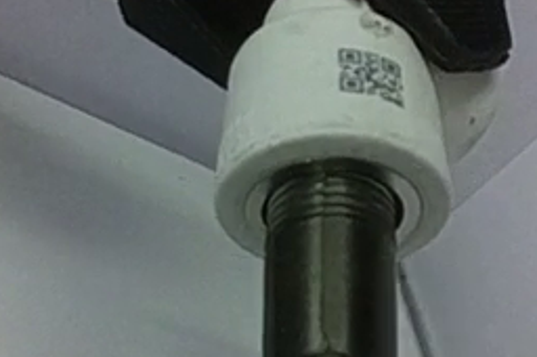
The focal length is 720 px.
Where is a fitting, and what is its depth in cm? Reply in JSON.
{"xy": [336, 150], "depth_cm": 10.1}
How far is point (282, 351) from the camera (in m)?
0.09
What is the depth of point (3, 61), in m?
0.57
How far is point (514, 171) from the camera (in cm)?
79.2
